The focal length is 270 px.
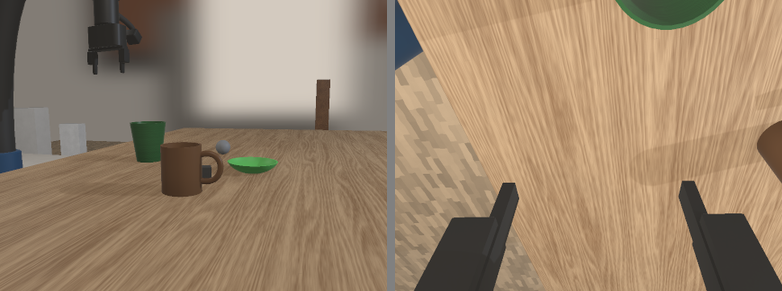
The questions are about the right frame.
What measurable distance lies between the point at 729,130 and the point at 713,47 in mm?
121

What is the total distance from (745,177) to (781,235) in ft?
0.644

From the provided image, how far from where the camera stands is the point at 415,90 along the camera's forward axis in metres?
1.020

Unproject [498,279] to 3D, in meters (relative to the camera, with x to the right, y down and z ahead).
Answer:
(-0.601, 0.898, 1.876)

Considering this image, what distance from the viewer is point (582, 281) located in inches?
24.31

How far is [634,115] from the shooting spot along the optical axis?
1.137ft

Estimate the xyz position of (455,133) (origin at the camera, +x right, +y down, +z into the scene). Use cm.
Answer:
(-53.7, -4.8, 113.6)

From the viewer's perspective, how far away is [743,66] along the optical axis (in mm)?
301

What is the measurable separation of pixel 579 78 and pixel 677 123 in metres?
0.140

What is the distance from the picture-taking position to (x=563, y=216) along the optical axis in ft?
1.557

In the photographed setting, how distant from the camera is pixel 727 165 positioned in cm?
39.4

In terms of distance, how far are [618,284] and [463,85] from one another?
533 mm

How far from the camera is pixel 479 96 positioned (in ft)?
1.104

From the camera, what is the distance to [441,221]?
1.496 m

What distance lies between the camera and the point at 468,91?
33.3 cm

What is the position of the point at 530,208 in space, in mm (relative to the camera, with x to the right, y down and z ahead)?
(-96, 106, 464)
